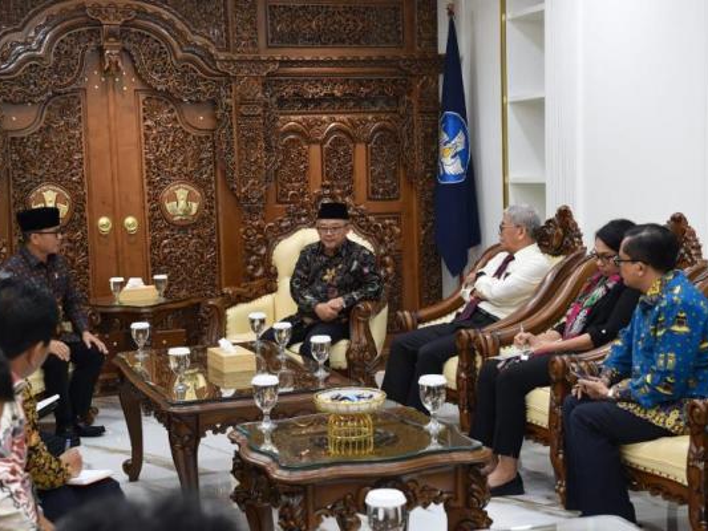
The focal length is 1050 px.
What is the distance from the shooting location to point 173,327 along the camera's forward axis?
6140 mm

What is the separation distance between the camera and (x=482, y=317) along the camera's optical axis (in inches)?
199

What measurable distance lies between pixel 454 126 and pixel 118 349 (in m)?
2.39

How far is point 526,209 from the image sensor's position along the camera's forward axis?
5.01 m

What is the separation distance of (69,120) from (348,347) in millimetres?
2190

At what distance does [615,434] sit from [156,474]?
2.04 m

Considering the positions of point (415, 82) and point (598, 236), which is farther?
point (415, 82)

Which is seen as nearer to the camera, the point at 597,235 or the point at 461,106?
the point at 597,235

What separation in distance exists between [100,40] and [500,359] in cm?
307

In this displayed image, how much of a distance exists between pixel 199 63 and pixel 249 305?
1.54 metres

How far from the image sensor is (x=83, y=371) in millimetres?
5155

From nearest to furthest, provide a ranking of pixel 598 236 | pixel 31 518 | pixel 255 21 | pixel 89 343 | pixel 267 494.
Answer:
pixel 31 518 → pixel 267 494 → pixel 598 236 → pixel 89 343 → pixel 255 21

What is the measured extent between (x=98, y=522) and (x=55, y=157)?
17.4 feet

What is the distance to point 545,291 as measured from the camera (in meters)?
4.75

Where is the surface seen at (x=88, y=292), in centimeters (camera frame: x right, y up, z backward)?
(-153, -16, -602)

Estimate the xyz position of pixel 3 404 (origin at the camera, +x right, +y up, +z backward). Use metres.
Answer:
(-0.55, -0.22, -1.64)

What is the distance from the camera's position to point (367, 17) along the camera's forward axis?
644 centimetres

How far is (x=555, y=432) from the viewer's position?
3.83m

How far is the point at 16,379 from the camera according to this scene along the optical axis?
2.36 metres

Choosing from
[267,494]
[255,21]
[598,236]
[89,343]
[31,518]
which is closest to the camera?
[31,518]

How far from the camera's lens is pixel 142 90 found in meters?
6.06

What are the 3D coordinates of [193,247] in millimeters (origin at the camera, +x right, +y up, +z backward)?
(-957, 107, -6247)

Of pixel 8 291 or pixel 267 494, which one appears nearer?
pixel 8 291
